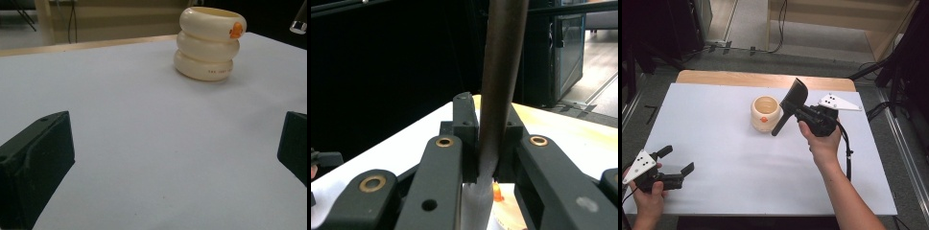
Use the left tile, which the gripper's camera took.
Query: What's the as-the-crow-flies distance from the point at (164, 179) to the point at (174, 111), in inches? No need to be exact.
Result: approximately 4 in
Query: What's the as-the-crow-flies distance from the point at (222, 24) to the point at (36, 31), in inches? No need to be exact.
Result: approximately 117 in
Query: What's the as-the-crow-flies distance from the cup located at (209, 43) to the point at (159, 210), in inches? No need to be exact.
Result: approximately 10 in
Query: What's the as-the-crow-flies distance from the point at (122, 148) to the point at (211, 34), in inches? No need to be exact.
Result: approximately 8 in
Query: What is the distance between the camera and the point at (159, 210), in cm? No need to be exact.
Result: approximately 15 cm
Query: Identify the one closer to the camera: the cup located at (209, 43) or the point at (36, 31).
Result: the cup located at (209, 43)
